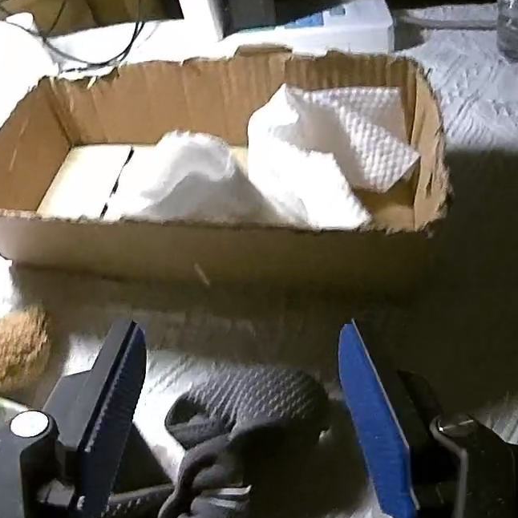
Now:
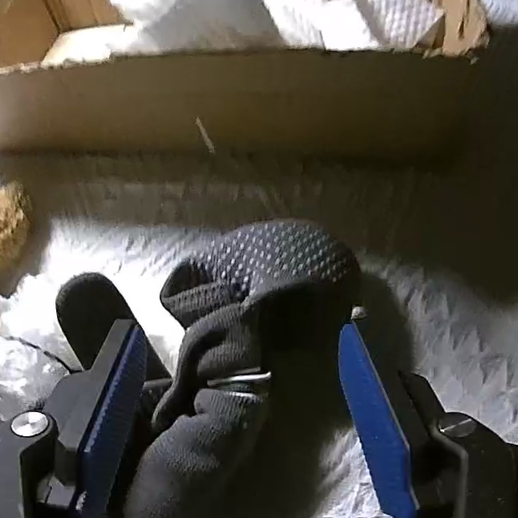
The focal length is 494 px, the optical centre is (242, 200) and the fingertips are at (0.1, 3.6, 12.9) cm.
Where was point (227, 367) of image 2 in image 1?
[216, 482]
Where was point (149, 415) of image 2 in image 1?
[156, 513]
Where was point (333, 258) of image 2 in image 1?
[304, 397]
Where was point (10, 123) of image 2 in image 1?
[29, 246]
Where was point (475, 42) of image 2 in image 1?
[434, 214]
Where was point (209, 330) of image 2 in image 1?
[203, 455]
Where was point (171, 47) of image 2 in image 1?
[172, 217]
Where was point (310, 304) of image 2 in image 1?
[282, 439]
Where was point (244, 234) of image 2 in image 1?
[233, 376]
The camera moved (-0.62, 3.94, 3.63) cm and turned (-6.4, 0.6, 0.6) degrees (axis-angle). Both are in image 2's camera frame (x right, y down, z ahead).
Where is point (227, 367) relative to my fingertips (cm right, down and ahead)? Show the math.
Same point in image 1: (216, 482)
Lens distortion: too large to triangulate
Estimated depth ~ 14.0 cm
Right of the camera ~ -0.5 cm
Down from the camera ~ 4.9 cm
Offset = (right, down, depth) - fingertips = (-0.5, 4.9, 14.0) - (0.1, 3.6, 12.9) = (-0.6, 1.3, 1.1) cm
Between the fingers? maybe
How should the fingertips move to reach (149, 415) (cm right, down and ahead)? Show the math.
Same point in image 1: (156, 513)
Lens distortion: too large to triangulate
Estimated depth ~ 14.9 cm
Right of the camera ~ -3.1 cm
Down from the camera ~ 7.1 cm
Offset = (right, down, depth) - fingertips = (-3.1, 7.1, 14.9) - (0.1, 3.6, 12.9) = (-3.2, 3.5, 2.0) cm
Between the fingers? no
